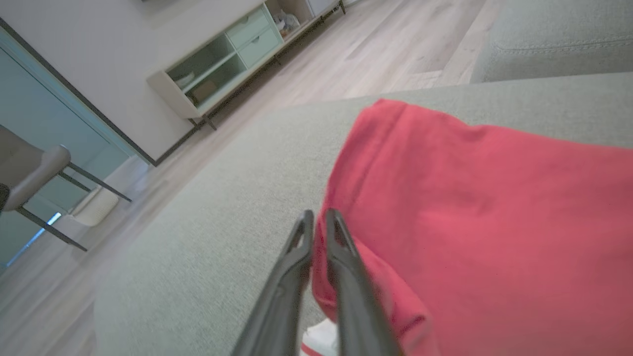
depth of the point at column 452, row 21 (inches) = 49.7
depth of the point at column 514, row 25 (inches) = 13.8
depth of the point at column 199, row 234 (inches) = 11.6
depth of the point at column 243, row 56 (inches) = 71.6
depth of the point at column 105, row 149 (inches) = 91.5
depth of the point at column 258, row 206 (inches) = 10.6
